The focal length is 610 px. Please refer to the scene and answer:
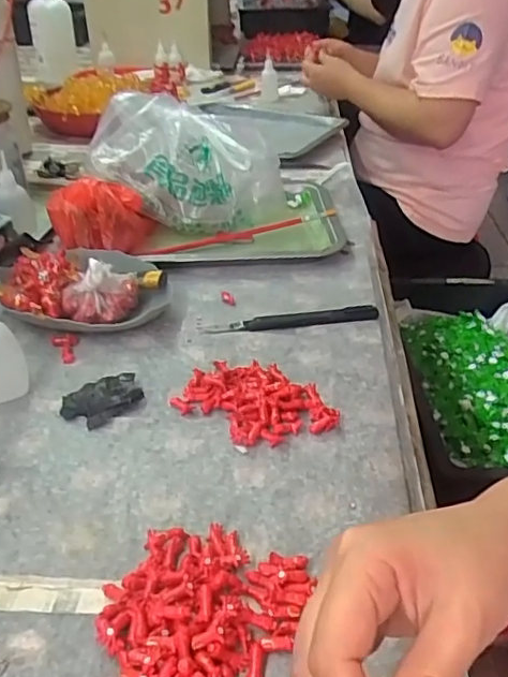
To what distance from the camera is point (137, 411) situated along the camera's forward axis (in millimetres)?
462

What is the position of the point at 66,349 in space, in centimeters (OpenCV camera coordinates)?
(-16.2, 0.9, 52.6)

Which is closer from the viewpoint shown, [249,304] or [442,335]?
[249,304]

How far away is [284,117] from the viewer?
1.10 metres

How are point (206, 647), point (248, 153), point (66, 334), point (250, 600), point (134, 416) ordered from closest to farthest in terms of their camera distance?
point (206, 647)
point (250, 600)
point (134, 416)
point (66, 334)
point (248, 153)

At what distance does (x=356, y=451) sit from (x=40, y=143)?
793mm

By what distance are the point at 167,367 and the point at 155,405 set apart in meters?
0.05

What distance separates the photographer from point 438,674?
199 millimetres

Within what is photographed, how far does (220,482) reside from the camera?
1.331 ft

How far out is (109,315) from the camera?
54.8 centimetres

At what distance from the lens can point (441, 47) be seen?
92.7cm

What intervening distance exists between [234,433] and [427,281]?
0.66 meters

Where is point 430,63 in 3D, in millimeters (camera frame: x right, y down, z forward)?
(277, -431, 947)

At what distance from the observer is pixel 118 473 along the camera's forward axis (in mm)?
414

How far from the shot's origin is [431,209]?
43.66 inches

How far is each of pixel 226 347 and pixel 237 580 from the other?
22.9cm

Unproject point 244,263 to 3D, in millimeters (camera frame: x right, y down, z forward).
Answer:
(-10, -79, 638)

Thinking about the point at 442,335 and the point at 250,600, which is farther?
the point at 442,335

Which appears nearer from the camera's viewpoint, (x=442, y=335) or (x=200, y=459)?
(x=200, y=459)

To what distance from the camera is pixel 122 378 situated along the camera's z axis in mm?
480

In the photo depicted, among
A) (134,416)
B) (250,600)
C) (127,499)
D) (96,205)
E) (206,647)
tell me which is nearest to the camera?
(206,647)

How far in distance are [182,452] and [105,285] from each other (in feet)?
0.62

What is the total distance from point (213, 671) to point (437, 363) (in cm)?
67.8
